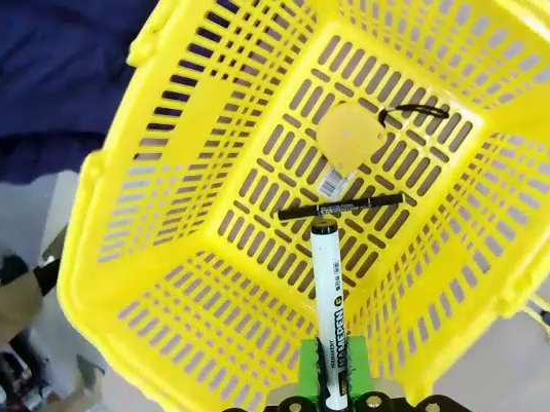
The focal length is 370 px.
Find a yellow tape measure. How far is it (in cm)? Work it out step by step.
Location: (351, 134)
Edge pixels: (326, 158), (371, 113)
Size in the image = √((371 − 326)² + (158 − 113)²) = 64 px
Real size ≈ 5.9 cm
Depth = focal length × real size / size in the image = 370 × 5.9 / 64 = 34.1 cm
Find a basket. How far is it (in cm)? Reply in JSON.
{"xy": [516, 206], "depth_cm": 20.7}
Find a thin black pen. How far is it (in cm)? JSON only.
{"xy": [342, 206], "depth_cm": 36.3}
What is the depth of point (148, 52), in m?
0.181
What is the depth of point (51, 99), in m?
0.298
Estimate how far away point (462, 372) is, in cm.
40.4
